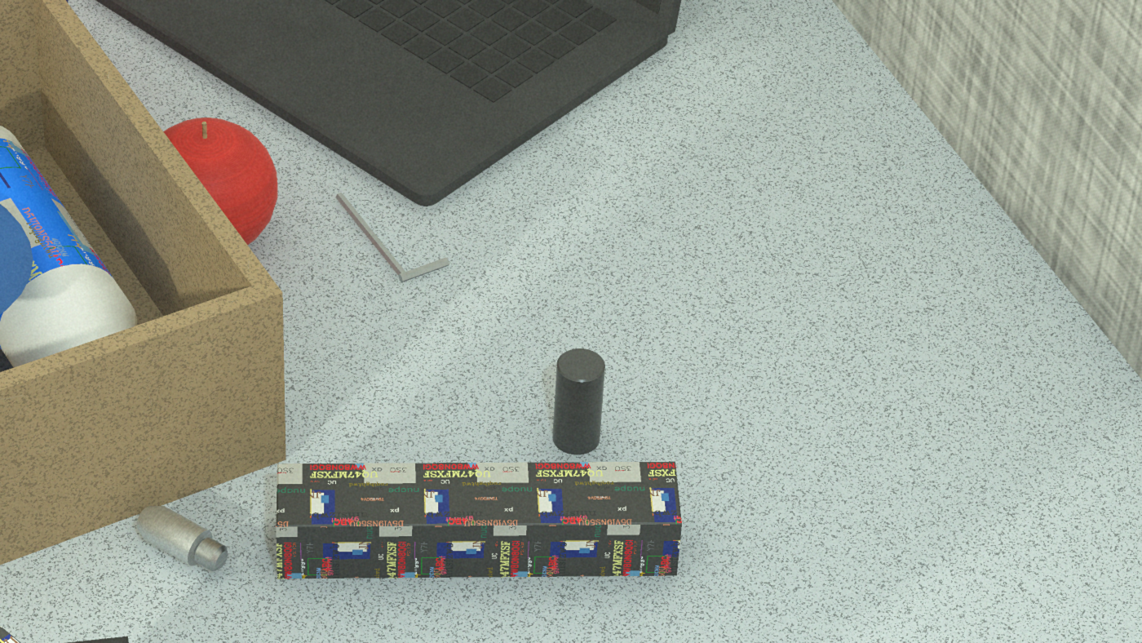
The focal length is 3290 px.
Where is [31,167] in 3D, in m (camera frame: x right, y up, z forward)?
(-0.295, 0.084, 1.801)

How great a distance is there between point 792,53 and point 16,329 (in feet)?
1.778

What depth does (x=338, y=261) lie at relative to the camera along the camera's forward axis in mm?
1853

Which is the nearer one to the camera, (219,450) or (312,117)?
(219,450)

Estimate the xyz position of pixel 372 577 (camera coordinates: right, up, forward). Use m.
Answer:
(-0.101, -0.130, 1.678)

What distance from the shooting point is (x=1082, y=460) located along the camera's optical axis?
1.765 m

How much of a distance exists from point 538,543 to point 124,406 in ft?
0.719

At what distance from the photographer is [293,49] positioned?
1.971 m

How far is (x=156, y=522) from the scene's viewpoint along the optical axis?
167.5cm

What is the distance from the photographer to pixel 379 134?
6.291 ft

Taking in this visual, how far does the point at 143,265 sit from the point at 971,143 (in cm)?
48.9

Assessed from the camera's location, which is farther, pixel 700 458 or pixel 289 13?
pixel 289 13

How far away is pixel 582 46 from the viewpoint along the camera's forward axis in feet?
6.515

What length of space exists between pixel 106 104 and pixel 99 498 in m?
0.229

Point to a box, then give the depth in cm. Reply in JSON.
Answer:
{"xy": [477, 520], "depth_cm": 165.7}

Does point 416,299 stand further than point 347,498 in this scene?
Yes

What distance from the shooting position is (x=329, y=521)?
5.420 ft

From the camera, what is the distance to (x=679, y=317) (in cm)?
183.3

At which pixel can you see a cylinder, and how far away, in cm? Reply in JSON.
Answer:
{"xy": [578, 401], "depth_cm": 172.2}
